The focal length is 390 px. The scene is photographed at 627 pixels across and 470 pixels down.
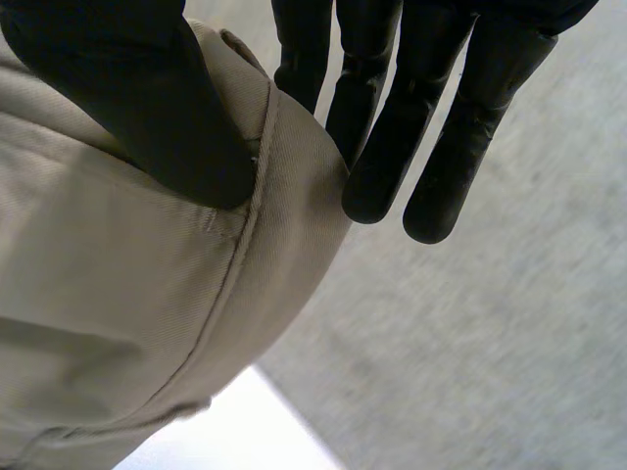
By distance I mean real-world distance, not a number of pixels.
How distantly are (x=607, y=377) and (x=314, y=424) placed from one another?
0.484 metres

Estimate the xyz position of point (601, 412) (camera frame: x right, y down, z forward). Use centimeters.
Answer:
(44.2, 27.5, 58.1)

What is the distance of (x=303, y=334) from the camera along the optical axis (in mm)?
730

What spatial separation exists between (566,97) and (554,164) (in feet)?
0.355

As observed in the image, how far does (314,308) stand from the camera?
28.50 inches

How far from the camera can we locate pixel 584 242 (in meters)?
0.591

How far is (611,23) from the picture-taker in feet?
1.913

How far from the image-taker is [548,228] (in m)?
0.607

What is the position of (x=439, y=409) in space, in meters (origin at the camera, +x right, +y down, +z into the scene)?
(0.220, 0.303, 0.653)

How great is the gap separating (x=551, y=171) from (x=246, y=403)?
2.069 ft

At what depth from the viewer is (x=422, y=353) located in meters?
0.664

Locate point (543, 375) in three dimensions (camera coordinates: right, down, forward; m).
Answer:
(0.370, 0.228, 0.606)

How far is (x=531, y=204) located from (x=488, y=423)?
0.366 m

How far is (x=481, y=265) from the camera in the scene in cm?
63.7

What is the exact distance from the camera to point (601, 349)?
1.911 feet

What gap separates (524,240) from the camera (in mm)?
617

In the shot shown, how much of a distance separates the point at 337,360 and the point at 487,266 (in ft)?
1.018

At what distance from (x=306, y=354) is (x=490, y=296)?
0.343 metres
